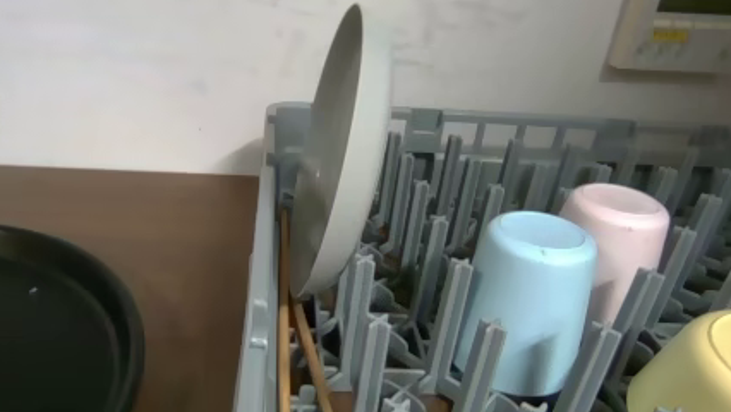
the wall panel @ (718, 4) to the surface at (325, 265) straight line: 0.535 m
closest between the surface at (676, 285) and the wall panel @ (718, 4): The surface at (676, 285)
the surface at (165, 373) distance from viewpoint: 0.333 m
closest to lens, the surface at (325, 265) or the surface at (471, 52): The surface at (325, 265)
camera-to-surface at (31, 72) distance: 0.549 m
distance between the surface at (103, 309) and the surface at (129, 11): 0.324 m
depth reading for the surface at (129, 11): 0.543 m
